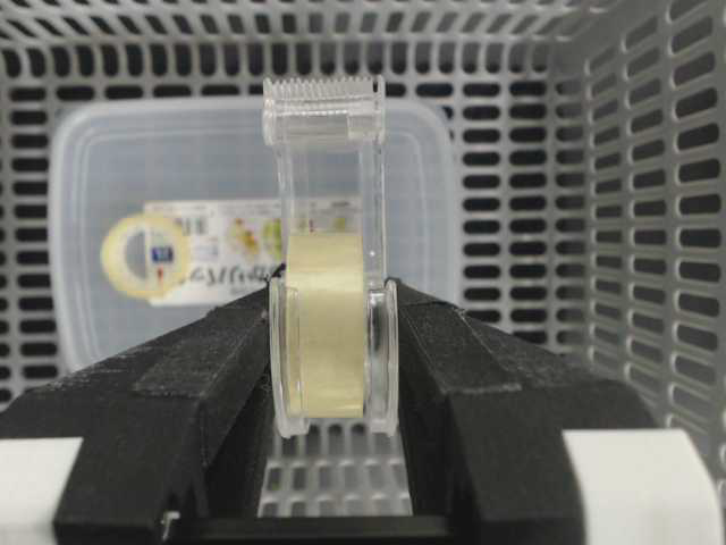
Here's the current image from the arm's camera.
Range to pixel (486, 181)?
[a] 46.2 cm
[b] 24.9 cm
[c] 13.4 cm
[a]
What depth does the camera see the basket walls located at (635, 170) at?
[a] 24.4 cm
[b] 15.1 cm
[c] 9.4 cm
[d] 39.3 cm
[d]
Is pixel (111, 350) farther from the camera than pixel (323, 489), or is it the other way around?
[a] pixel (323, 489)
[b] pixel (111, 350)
[a]
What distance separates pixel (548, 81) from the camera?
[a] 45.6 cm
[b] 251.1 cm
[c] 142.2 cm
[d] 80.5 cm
[a]
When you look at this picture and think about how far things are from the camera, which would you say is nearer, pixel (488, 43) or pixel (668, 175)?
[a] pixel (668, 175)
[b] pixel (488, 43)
[a]
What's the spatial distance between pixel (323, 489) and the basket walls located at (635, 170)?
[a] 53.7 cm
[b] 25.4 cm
[b]
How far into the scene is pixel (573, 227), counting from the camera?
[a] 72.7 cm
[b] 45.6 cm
[b]
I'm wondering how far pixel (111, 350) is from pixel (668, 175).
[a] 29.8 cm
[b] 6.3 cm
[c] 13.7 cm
[a]
